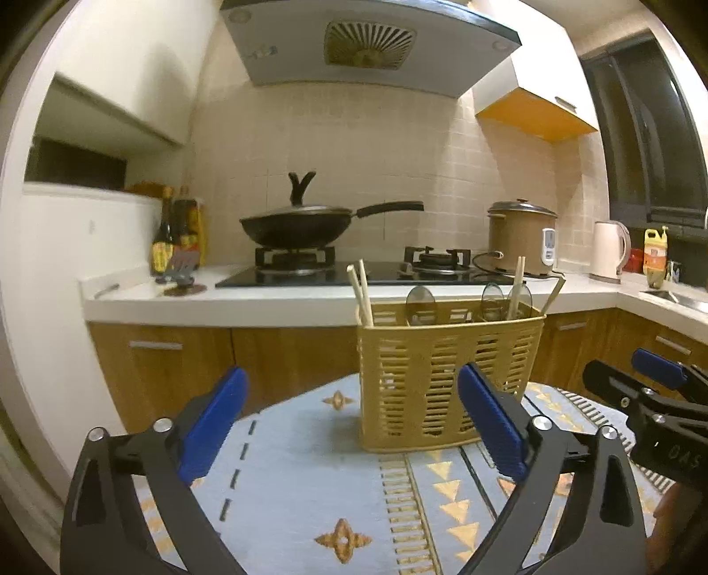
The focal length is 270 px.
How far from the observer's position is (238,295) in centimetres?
44.3

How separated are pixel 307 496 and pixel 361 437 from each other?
94 millimetres

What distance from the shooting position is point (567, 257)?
3.476 ft

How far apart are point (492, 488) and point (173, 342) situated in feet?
1.782

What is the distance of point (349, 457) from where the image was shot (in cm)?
24.1

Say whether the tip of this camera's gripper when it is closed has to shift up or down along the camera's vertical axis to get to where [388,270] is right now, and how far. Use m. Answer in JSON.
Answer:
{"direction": "up", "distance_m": 0.093}

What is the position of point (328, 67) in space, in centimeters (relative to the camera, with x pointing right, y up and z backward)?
(-9.2, 84.5, -75.6)

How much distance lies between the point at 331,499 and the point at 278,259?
0.613m

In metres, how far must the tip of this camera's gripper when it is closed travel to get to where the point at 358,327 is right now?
0.093

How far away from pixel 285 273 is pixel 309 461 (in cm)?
48.1

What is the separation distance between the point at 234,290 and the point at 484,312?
42.5 centimetres

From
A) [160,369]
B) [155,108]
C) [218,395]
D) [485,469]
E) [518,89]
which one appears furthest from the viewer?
[518,89]

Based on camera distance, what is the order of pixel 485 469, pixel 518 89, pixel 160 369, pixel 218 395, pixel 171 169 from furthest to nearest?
pixel 171 169, pixel 518 89, pixel 160 369, pixel 485 469, pixel 218 395

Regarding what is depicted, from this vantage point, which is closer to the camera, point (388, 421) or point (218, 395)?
point (218, 395)

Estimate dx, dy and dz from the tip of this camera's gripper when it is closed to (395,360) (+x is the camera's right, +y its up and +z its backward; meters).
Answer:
(0.035, -0.021, -0.089)

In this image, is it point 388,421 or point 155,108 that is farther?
point 155,108

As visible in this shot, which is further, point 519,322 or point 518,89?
point 518,89

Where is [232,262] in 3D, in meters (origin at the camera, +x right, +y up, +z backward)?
(-0.466, 0.116, -0.970)

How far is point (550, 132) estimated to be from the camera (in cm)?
88.3

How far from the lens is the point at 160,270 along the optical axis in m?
0.657

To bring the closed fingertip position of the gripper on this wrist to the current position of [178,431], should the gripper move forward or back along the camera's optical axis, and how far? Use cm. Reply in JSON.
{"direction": "back", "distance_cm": 7.0}

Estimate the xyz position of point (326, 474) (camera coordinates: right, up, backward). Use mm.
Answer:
(-26, -173, -218)

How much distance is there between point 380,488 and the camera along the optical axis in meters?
0.200

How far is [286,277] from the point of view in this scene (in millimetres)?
599

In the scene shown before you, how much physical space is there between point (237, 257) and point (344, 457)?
0.899 m

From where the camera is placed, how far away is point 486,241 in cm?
106.8

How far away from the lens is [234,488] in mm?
188
